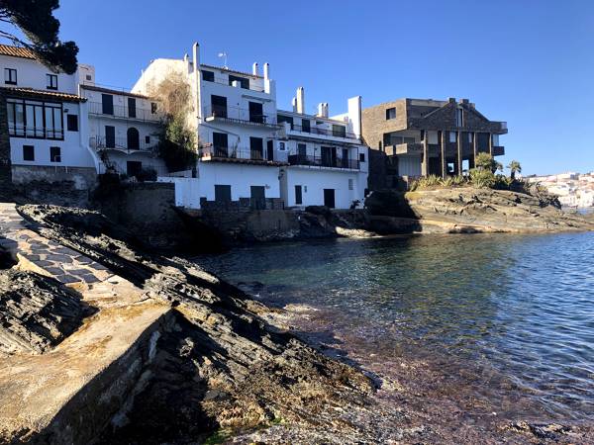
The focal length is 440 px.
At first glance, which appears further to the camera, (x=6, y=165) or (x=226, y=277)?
(x=6, y=165)

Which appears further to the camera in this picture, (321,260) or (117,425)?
(321,260)

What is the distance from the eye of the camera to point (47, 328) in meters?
6.13

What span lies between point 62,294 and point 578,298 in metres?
16.0

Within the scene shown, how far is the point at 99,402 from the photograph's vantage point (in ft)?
15.4

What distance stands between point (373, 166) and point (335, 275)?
4002cm

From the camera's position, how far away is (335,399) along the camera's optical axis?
6.63 metres

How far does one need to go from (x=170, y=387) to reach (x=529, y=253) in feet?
93.2

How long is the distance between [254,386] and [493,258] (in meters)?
23.2

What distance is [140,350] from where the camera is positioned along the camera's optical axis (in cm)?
579

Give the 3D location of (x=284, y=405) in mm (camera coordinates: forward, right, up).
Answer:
(6137, -171, -2533)

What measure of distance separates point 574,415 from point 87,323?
7341mm

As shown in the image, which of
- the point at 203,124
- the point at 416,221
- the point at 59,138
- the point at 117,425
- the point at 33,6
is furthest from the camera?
the point at 416,221

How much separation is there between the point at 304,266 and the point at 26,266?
16498 millimetres

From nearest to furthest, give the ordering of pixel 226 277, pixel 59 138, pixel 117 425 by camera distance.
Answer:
pixel 117 425 < pixel 226 277 < pixel 59 138

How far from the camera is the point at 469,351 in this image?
9.59 m

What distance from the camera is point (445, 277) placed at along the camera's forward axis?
64.6 feet

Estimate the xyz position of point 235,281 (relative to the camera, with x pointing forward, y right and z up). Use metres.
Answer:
(19.86, -2.76, -2.63)

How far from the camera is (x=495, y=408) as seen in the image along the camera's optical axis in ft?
22.4

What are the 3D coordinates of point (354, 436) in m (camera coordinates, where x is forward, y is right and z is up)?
(5.58, 0.73, -2.69)

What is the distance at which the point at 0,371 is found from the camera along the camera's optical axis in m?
4.97

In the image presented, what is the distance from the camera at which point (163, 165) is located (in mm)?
41625

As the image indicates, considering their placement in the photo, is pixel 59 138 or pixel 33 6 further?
pixel 59 138
